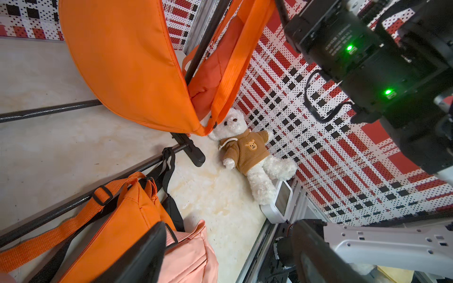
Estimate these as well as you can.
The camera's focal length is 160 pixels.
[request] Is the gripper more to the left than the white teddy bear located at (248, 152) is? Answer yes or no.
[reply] yes
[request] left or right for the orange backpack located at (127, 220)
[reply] left
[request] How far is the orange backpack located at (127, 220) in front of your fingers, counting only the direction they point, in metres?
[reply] about 0.114 metres
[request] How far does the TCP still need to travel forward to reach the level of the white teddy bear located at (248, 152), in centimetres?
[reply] about 35.7 centimetres
